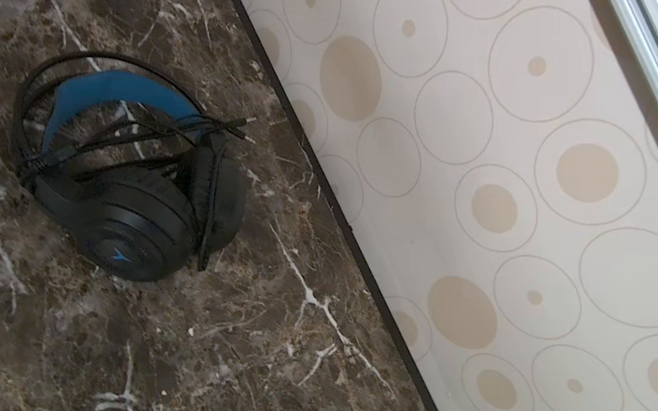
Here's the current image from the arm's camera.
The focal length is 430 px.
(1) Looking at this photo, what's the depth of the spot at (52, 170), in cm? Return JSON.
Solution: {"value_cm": 37.5}
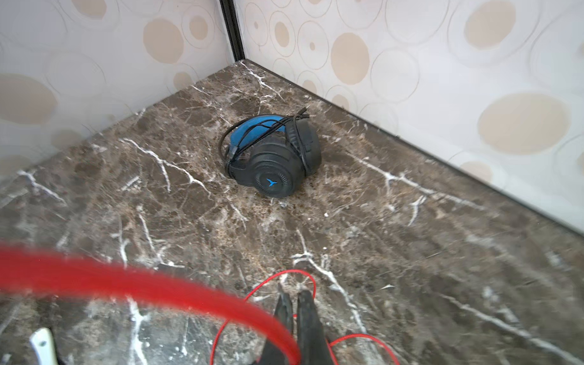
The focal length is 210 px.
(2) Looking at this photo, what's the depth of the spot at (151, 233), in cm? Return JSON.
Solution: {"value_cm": 38.1}
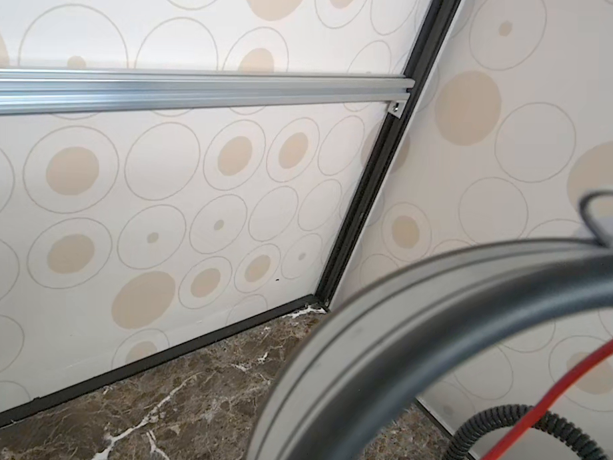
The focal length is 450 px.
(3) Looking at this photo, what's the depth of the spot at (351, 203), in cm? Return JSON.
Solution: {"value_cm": 89.5}
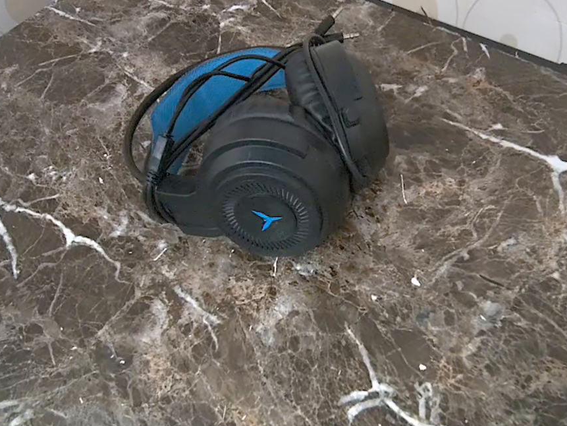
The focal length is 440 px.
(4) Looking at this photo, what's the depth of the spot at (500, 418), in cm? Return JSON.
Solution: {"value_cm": 24.0}
